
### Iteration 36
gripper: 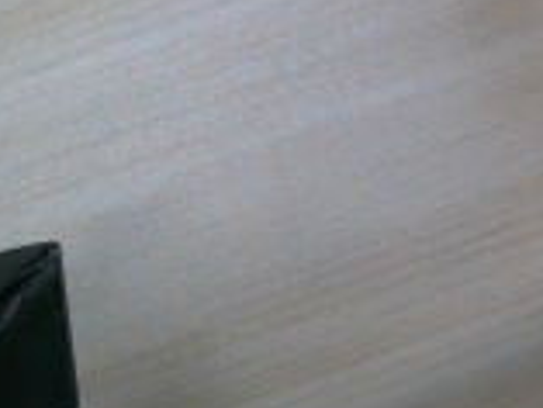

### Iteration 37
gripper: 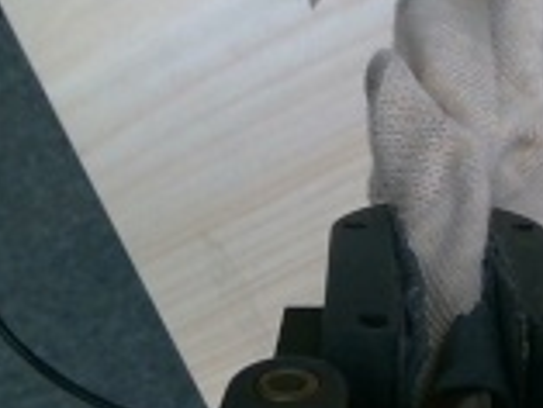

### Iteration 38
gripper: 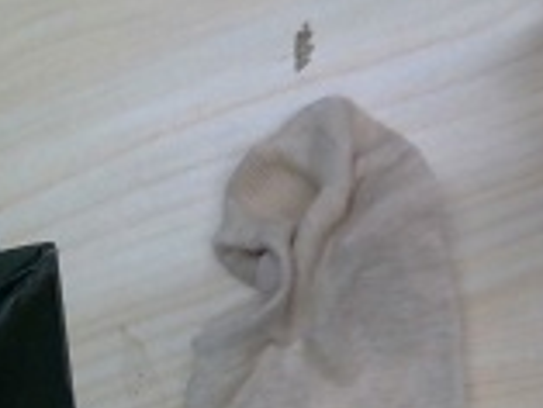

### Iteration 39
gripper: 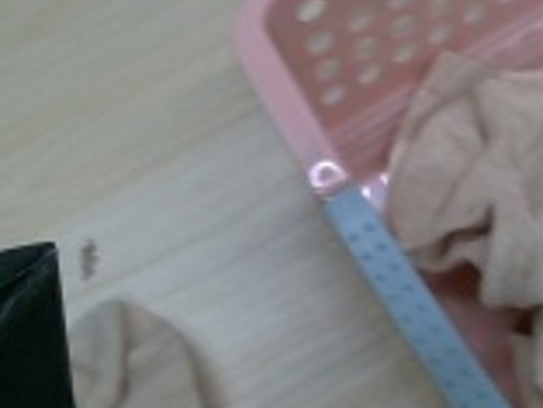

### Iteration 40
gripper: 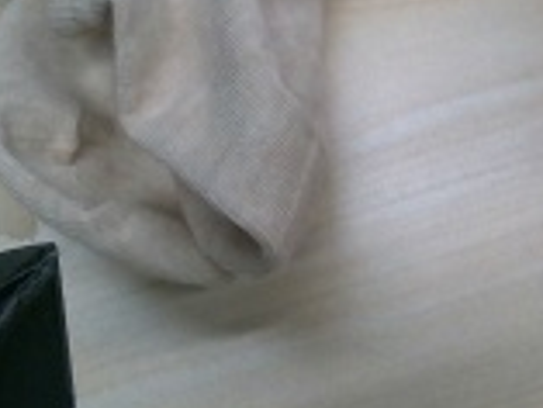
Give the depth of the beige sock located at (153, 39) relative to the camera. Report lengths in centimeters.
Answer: 15.0 cm
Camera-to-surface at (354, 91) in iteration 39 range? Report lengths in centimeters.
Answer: 27.0 cm
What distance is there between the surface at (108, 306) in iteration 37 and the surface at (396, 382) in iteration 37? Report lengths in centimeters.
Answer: 92.7 cm
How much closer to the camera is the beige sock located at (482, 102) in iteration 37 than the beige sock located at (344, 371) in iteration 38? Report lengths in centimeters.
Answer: 11.2 cm
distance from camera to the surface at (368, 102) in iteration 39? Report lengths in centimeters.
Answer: 27.9 cm
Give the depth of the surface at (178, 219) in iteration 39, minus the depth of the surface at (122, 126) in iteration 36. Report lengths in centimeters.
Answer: 16.2 cm
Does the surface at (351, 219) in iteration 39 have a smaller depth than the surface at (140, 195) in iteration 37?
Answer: yes
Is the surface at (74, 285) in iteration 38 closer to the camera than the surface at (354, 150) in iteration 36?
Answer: no
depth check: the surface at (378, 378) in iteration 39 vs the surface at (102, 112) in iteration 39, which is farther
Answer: the surface at (102, 112) in iteration 39
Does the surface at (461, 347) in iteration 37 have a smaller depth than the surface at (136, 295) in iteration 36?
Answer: yes
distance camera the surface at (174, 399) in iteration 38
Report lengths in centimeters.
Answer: 22.5 cm
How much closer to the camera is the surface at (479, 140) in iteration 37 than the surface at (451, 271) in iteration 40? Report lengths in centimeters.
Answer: 5.7 cm
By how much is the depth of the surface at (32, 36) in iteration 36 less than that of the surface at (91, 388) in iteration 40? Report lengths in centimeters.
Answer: 3.4 cm
